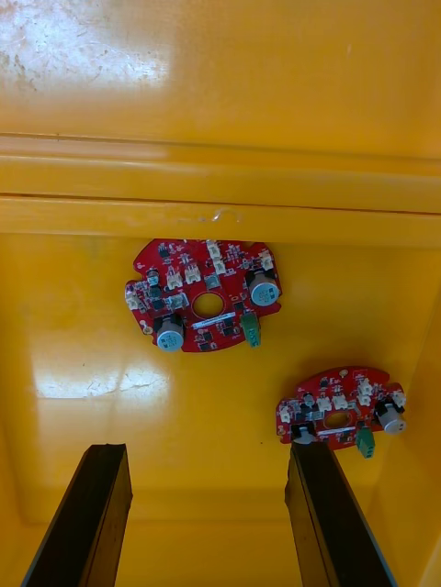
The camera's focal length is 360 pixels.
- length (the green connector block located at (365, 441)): 2.3 cm.
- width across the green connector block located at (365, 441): 1.3 cm.
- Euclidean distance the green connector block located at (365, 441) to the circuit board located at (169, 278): 19.4 cm.
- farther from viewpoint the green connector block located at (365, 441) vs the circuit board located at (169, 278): The green connector block.
